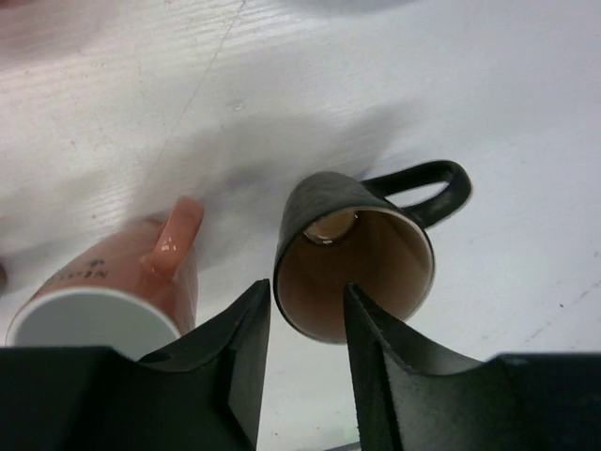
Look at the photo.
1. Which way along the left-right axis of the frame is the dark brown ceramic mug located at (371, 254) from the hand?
Right.
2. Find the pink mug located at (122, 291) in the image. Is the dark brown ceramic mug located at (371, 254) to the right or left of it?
Right.
